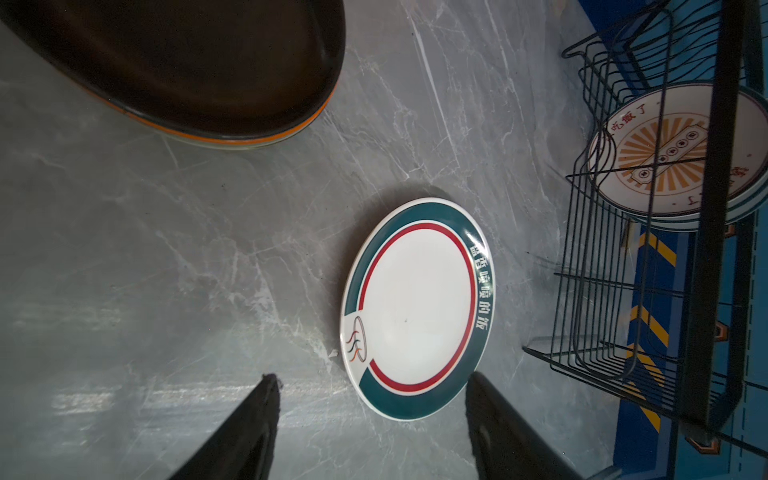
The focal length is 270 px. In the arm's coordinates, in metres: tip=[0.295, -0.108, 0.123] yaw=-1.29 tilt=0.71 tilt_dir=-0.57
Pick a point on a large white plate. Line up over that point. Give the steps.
Large white plate: pixel (417, 304)
Going straight down, the gripper lands at: (284, 310)
Offset right in the picture ≈ 0.117 m
Offset up in the picture ≈ -0.011 m, after correcting for the viewing angle (in raw pixels, the point is above the landing spot)
Picture right, in the arm's axes = (cos(yaw), sin(yaw)) = (cos(-1.29), sin(-1.29)) = (0.277, -0.961)
Picture up, in the arm's axes = (-sin(yaw), cos(yaw)) = (0.961, 0.277)
Move = offset right * picture right + offset up * picture up = 0.117 * (0.277, -0.961) + (-0.011) * (0.961, 0.277) = (0.022, -0.115) m
New position = tip + move = (0.295, -0.108) + (0.022, -0.115) = (0.317, -0.223) m
Length of the move = sqrt(0.022^2 + (-0.115)^2) = 0.117 m
Lined up already (within 0.02 m)? 0.117 >= 0.02, so no
